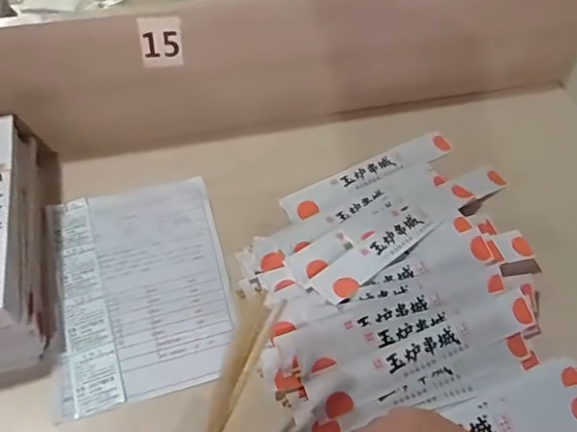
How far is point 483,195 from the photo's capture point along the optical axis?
0.720 m

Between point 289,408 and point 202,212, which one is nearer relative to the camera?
point 289,408

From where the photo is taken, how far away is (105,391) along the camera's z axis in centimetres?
55.5

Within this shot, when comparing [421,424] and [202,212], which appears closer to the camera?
[421,424]

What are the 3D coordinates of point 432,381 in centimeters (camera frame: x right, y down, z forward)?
(15.6, 18.0, 56.0)

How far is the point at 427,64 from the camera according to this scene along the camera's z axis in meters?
0.861

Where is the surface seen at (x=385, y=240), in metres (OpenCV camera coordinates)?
(0.120, 0.031, 0.638)

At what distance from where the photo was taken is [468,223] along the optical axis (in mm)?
657

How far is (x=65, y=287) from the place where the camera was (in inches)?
24.56

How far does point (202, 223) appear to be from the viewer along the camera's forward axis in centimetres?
68.0

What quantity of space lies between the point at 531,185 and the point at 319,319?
1.454ft

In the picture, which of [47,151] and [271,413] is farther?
[47,151]

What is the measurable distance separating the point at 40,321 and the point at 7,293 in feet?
0.173

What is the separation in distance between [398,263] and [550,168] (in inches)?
13.39

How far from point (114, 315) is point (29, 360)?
0.095 metres

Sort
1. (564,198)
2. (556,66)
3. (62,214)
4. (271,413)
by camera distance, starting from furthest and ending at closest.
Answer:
(556,66)
(564,198)
(62,214)
(271,413)

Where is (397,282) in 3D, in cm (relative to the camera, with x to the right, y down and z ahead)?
(12.6, 7.7, 59.5)

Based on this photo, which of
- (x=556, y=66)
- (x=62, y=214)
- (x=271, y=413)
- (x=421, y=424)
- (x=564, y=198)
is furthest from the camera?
(x=556, y=66)

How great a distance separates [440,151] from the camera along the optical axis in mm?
764

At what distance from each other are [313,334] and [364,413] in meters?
0.098

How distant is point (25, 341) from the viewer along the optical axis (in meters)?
0.557

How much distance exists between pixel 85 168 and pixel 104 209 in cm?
9.0

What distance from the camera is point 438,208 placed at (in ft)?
2.239
